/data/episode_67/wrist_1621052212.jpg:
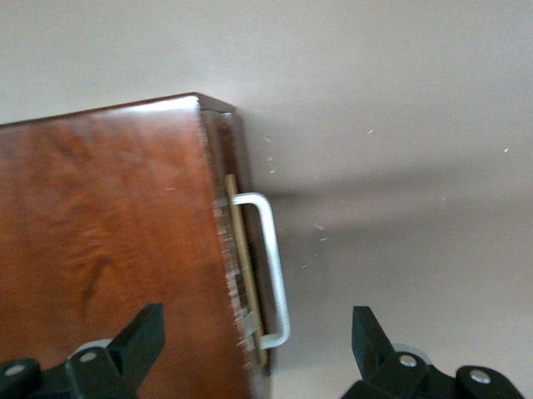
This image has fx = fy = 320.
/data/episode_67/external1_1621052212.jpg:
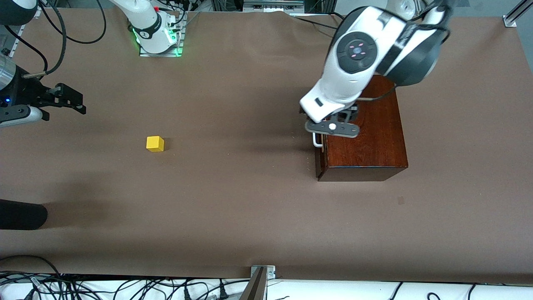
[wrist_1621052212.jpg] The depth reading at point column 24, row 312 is 27.3 cm.
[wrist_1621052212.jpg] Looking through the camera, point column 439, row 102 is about 42.2 cm away.
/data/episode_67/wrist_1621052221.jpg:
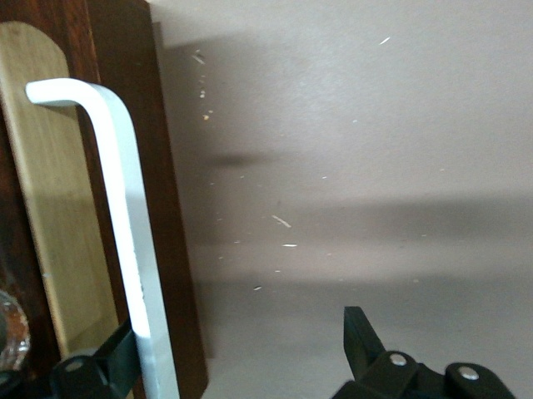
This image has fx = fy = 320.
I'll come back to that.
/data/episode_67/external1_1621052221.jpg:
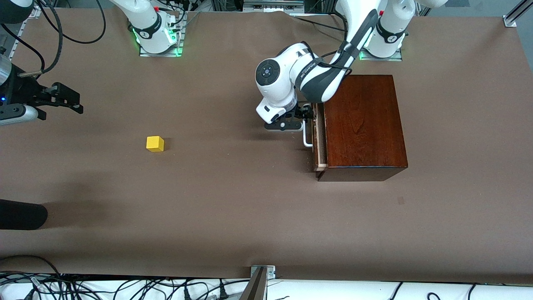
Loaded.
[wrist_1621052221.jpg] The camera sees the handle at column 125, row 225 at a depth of 12.3 cm.
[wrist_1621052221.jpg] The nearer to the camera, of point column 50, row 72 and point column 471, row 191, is point column 50, row 72.
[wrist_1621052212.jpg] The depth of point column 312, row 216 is 46.4 cm.
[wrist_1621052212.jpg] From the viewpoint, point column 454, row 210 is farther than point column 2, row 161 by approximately 21.5 cm.
